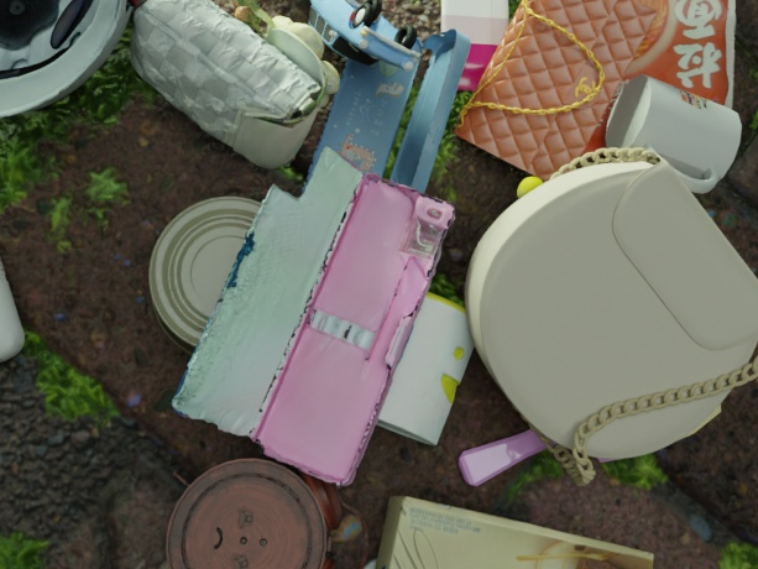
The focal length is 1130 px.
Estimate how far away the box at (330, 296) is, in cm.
86.4
